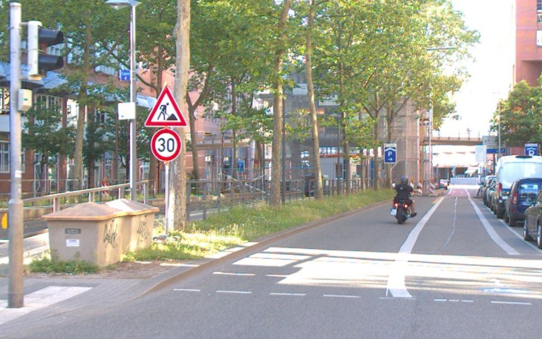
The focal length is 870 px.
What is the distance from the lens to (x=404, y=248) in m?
19.2

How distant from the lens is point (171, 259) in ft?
48.7

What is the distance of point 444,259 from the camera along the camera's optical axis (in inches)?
655

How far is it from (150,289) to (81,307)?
153 centimetres

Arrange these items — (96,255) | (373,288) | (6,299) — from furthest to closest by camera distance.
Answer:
(96,255) → (373,288) → (6,299)

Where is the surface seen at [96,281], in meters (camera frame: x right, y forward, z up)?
(-2.37, 12.08, -1.46)

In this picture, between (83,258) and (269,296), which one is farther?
(83,258)

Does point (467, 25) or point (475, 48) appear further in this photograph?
point (475, 48)

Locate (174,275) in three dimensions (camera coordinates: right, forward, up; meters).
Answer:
(-1.40, 12.86, -1.47)

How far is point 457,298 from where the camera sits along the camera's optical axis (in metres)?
11.2

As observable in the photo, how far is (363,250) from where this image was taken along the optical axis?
737 inches

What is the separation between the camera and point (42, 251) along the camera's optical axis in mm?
15834

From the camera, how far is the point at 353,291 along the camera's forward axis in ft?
38.6

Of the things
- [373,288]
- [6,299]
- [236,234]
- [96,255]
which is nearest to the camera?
[6,299]

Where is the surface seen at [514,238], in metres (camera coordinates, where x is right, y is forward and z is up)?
(6.51, 22.94, -1.76)

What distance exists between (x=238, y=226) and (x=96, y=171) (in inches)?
2267

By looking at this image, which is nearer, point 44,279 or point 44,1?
point 44,279

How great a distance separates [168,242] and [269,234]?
18.5 ft

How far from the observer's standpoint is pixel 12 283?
12146 millimetres

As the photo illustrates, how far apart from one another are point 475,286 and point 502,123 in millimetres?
65993

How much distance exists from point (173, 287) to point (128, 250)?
8.78ft

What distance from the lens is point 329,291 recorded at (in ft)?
38.4

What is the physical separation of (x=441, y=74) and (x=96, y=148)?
30.9 metres
